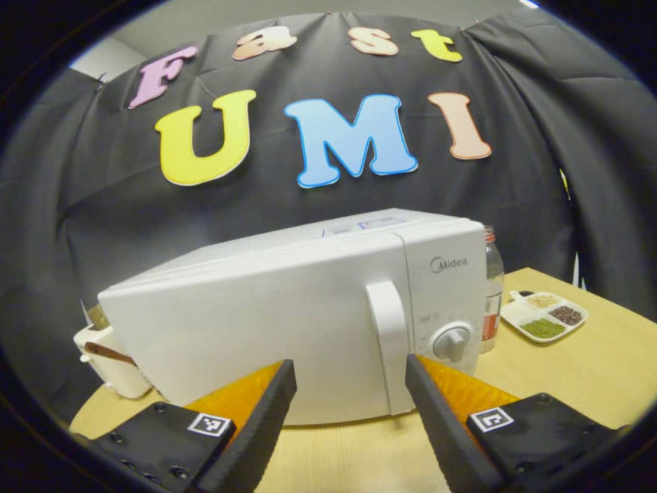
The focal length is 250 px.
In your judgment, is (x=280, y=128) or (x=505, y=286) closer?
(x=505, y=286)

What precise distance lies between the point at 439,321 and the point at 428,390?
0.111 meters

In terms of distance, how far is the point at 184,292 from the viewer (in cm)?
17.8

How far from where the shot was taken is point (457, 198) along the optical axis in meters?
0.680

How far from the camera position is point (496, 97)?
64.2 centimetres

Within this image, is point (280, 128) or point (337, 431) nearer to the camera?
point (337, 431)

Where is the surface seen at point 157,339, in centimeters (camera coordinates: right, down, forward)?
(-17.6, 10.4, 18.7)

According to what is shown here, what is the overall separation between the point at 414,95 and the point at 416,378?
913 mm

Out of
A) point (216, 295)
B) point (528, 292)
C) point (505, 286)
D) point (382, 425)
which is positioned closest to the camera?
point (216, 295)

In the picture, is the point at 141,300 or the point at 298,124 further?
the point at 298,124

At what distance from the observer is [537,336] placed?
28.2cm

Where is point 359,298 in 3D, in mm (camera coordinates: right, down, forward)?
(24, 45, 182)

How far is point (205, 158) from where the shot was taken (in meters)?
0.619

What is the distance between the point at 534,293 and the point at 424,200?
0.438m

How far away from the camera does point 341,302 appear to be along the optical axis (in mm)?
182

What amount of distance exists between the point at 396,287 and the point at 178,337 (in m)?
0.207

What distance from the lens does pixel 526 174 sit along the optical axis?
2.176 feet

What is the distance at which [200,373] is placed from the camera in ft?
0.645

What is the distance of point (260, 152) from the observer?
2.103 ft

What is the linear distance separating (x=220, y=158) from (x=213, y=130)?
12.6 centimetres

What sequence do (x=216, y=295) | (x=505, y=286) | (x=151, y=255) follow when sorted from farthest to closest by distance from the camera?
(x=151, y=255) > (x=505, y=286) > (x=216, y=295)

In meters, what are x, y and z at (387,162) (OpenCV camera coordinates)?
(0.171, -0.284, 0.672)

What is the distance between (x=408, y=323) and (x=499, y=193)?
29.90 inches
